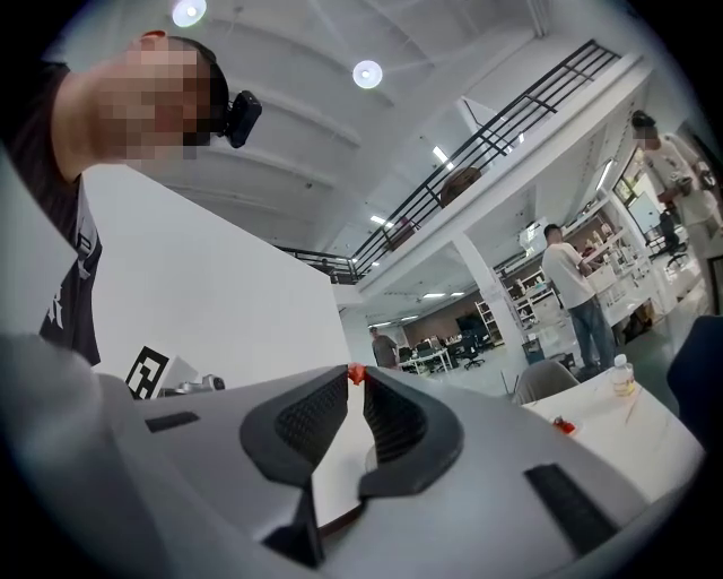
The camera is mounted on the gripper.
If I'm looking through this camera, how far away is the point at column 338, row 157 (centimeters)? about 372.6 centimeters
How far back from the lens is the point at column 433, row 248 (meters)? about 2.565 meters
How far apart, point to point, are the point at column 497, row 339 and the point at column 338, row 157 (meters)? about 8.309 meters
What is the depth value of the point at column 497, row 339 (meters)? about 5.548 meters
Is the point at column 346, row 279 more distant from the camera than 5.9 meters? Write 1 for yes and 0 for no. 0
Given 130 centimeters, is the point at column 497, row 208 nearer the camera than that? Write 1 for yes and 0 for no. 0
